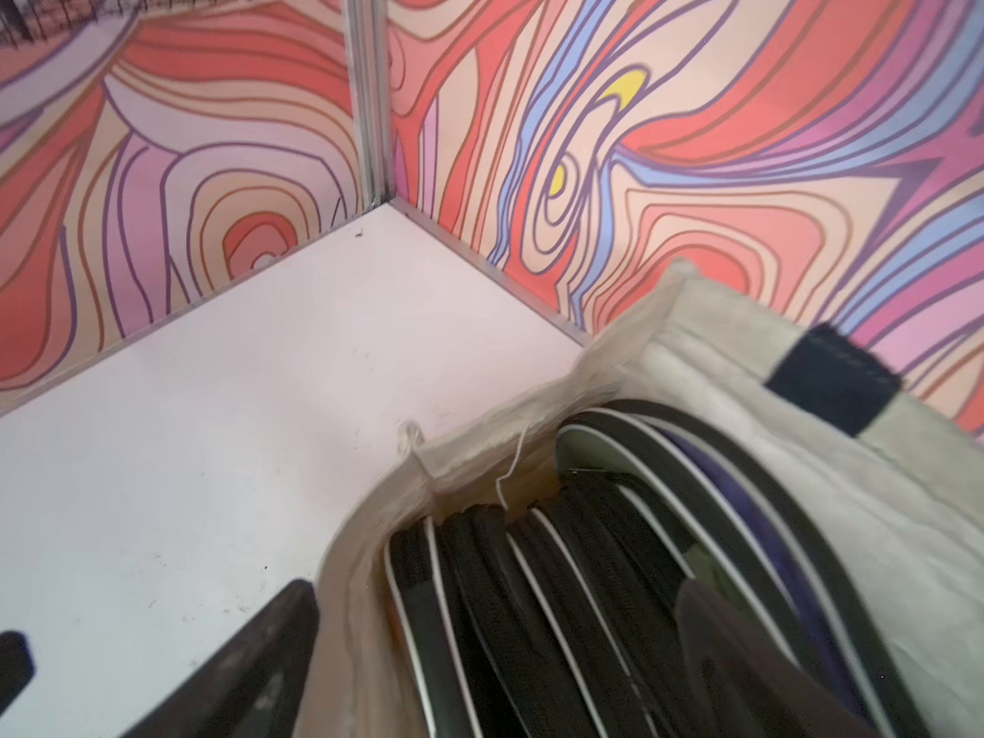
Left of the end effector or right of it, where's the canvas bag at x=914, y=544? Right.
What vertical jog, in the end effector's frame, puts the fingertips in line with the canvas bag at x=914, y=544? 4.4 centimeters down.
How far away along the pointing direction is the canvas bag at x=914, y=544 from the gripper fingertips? 5.7 centimeters.
